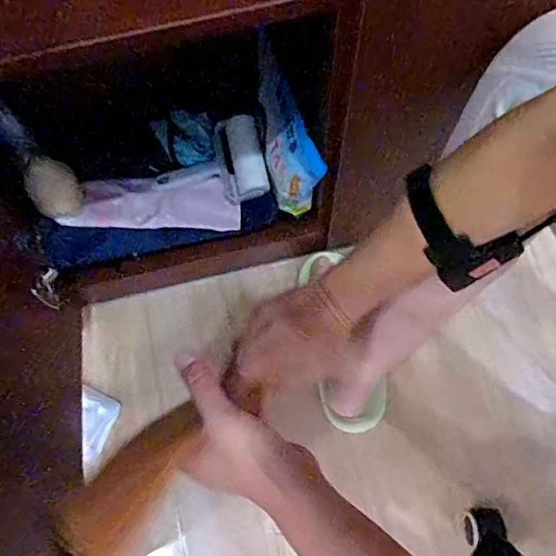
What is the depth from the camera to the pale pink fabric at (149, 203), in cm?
68.7
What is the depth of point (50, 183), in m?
0.627
